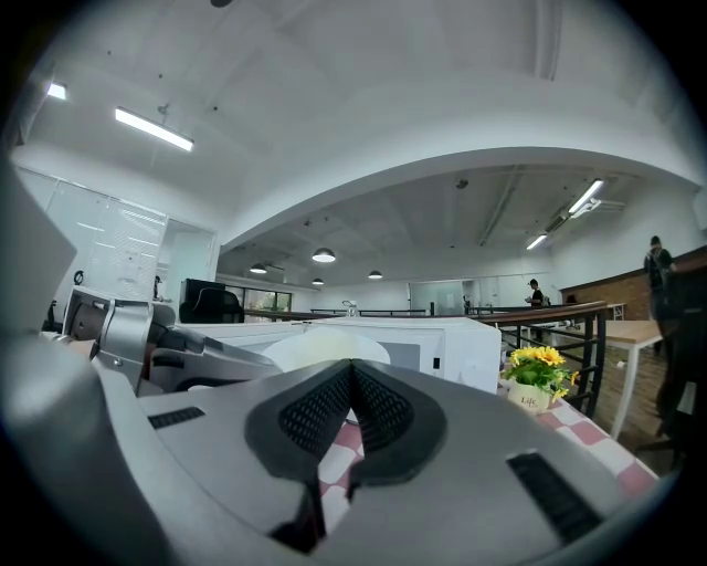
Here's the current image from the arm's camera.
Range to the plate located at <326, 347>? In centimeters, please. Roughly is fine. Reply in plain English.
In this image, the depth of the plate located at <326, 347> is roughly 18 cm.

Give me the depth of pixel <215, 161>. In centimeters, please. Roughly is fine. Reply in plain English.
From where the picture was taken, pixel <215, 161> is about 219 cm away.

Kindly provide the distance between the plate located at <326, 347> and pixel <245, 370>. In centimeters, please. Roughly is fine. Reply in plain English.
The plate located at <326, 347> and pixel <245, 370> are 9 cm apart.

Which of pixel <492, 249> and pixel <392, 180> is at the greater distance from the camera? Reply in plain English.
Between pixel <492, 249> and pixel <392, 180>, the one lying at greater depth is pixel <492, 249>.

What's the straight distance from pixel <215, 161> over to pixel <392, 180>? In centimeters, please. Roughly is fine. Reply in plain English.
distance from pixel <215, 161> to pixel <392, 180> is roughly 333 cm

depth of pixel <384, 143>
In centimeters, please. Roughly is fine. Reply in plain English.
Relative to the camera, pixel <384, 143> sits at a depth of 129 cm.

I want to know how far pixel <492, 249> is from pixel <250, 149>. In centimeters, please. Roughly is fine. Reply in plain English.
The estimated distance from pixel <250, 149> to pixel <492, 249> is 670 cm.

